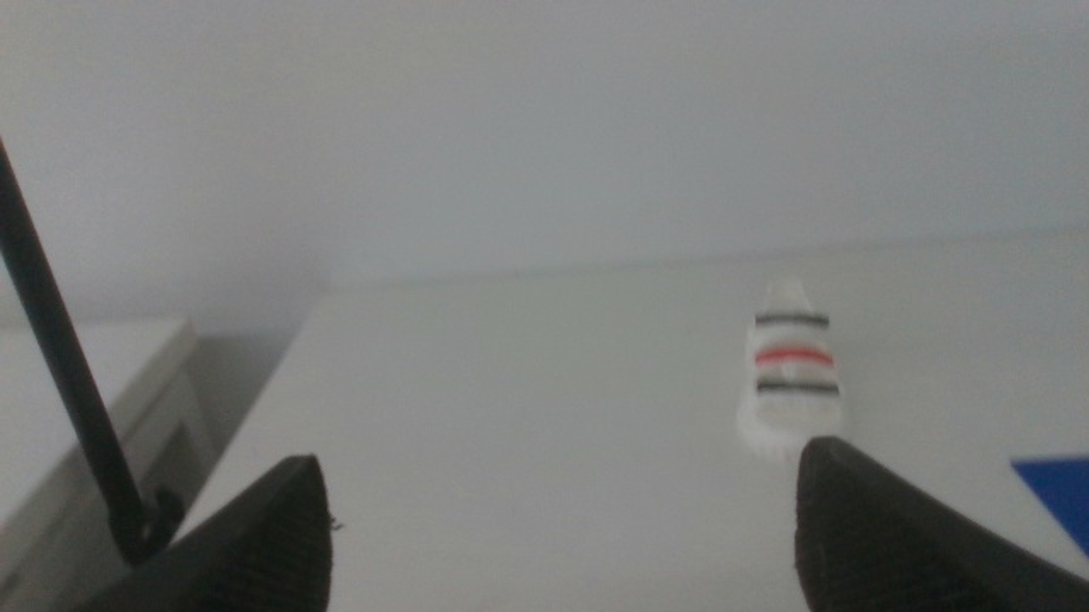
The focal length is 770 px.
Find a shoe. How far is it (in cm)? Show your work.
Location: (792, 366)
Endpoints: (746, 370), (838, 370)
Span in the image = 838 − 746 = 92 px
Actual span ≈ 4.7 cm
Depth = focal length × actual span ÷ span in the image = 770 × 4.7 ÷ 92 = 39.3 cm
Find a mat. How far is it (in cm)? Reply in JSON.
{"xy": [1059, 485], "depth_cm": 35.5}
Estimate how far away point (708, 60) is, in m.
0.580
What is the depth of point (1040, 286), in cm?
54.0
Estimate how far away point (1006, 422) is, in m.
0.401
